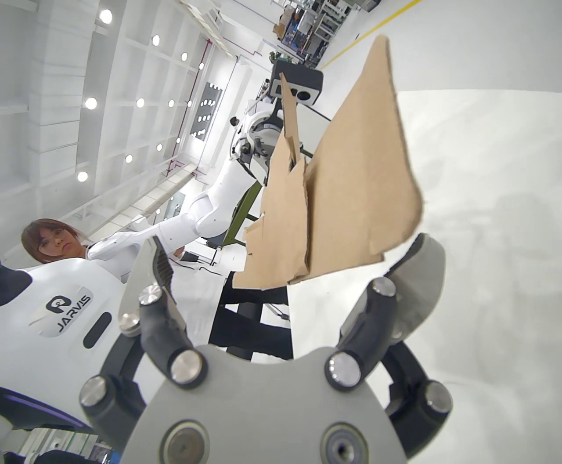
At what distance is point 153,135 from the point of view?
18.779 feet

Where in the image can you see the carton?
[347,189]

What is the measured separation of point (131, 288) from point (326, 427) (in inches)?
3.28

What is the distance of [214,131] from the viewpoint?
6.317 m

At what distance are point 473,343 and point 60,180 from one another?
5781mm

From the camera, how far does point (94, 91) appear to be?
3767mm

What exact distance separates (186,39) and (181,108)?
1.755m

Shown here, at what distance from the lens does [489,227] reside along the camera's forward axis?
20.9cm

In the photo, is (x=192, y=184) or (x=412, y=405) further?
(x=192, y=184)

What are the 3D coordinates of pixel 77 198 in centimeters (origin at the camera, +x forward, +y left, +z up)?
(431.7, 436.3, 43.8)

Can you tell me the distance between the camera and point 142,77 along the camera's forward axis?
4.499 metres

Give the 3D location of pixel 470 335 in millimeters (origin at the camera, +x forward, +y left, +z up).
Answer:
(189, -194, -117)

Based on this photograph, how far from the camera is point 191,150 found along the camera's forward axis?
262.68 inches

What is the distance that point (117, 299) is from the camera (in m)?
0.407

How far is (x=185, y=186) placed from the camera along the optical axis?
21.356ft

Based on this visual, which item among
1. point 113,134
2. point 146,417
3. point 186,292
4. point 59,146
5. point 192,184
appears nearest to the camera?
point 146,417

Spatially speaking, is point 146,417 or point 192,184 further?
point 192,184

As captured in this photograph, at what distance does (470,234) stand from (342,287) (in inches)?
9.32
